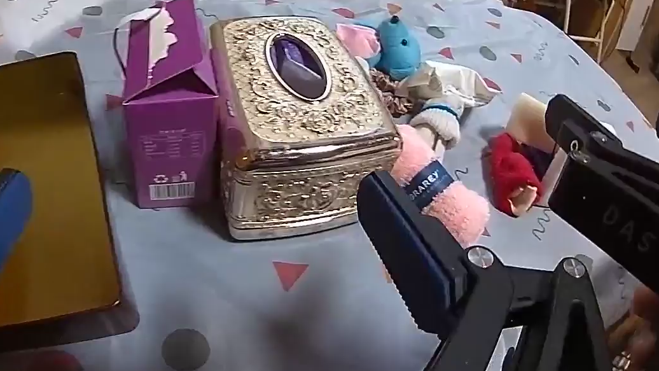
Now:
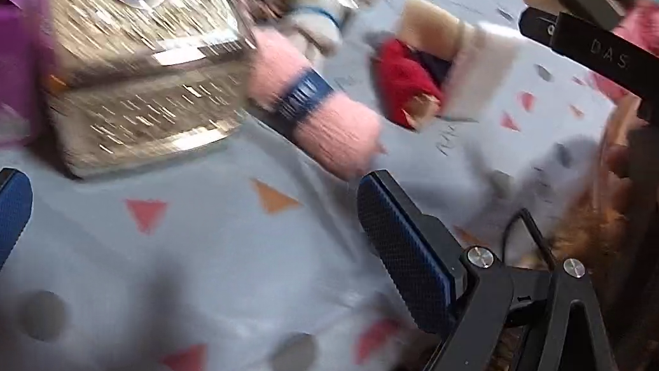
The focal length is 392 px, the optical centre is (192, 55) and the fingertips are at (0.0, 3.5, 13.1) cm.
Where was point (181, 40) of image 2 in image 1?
[344, 132]
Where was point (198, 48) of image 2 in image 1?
[358, 139]
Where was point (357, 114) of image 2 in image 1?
[469, 201]
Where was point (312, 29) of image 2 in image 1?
[438, 124]
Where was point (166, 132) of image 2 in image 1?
[320, 208]
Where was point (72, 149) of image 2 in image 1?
[241, 216]
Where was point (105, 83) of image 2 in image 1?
[282, 163]
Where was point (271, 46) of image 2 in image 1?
[406, 138]
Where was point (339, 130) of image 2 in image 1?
[454, 213]
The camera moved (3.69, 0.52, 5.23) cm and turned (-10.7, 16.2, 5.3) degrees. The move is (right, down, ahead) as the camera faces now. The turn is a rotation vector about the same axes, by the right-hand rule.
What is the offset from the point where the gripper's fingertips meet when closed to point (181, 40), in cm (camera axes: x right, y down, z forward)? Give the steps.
Match in image 1: (344, 132)
Lens distortion: too large to triangulate
Estimated depth ≈ 21.3 cm
Right of the camera = (x - centre x) · depth / focal length = (181 - 192) · 21.3 / 392 = -0.6 cm
Down from the camera = (y - centre y) · depth / focal length = (40 - 55) · 21.3 / 392 = -0.8 cm
From the fingertips = (right, down, depth) - fingertips = (-0.6, -0.8, 21.3) - (0.0, 3.5, 13.1) = (-0.6, -4.3, 8.2) cm
Between the fingers? no
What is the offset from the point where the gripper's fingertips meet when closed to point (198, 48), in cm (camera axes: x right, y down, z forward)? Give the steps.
Match in image 1: (358, 139)
Lens distortion: too large to triangulate
Estimated depth ≈ 21.3 cm
Right of the camera = (x - centre x) · depth / focal length = (198 - 192) · 21.3 / 392 = 0.3 cm
Down from the camera = (y - centre y) · depth / focal length = (48 - 55) · 21.3 / 392 = -0.4 cm
From the fingertips = (right, down, depth) - fingertips = (0.3, -0.4, 21.3) - (0.0, 3.5, 13.1) = (0.3, -3.9, 8.2) cm
Between the fingers? no
